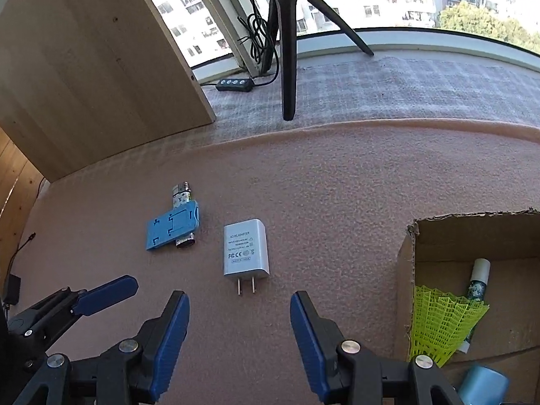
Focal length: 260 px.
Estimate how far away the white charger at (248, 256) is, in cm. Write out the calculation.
Real size ~ 3.7 cm
Opposite edges: (224, 259), (267, 254)
Apparent size = sqrt((267 - 224)**2 + (259 - 254)**2) = 43 px
Depth = focal length * real size / apparent size = 260 * 3.7 / 43 = 22.4 cm
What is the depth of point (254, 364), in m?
0.191
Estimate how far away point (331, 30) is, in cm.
31.0
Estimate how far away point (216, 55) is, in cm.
38.8
